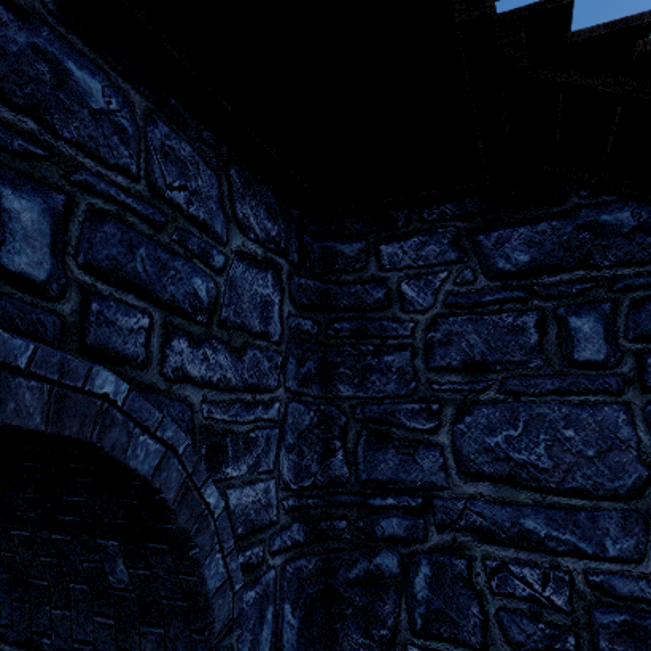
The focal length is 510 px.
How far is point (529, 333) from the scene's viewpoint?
3.79m

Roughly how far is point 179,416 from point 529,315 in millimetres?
2618

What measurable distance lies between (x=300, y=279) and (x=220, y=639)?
254 centimetres

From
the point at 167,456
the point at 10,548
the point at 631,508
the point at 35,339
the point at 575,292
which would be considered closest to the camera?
the point at 35,339

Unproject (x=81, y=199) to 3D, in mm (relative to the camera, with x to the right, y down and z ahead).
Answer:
(-1017, -522, 2086)

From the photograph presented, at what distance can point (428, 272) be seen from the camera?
414cm

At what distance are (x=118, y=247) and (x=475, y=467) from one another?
2.88 metres

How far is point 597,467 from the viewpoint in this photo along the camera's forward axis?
138 inches

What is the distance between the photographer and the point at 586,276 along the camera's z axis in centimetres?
372

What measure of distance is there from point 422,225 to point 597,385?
1.76 metres

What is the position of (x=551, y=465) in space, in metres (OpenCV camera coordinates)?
(1.56, 0.98, 3.59)

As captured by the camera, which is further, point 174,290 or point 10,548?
point 10,548

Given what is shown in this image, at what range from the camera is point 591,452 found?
3.52 meters

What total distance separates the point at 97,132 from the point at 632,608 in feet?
13.4

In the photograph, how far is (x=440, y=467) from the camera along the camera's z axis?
3858 millimetres

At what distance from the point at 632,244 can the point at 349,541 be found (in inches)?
118

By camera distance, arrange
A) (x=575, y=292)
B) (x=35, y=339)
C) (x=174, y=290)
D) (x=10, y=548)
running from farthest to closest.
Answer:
(x=575, y=292)
(x=10, y=548)
(x=174, y=290)
(x=35, y=339)

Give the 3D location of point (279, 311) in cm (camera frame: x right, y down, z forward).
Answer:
(-35, -10, 375)

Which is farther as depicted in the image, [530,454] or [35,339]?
[530,454]

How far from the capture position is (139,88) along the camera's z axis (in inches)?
97.9

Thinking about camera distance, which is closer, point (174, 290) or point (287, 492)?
point (174, 290)

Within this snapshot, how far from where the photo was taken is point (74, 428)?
184cm

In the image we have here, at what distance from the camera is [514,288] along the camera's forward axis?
3883 mm
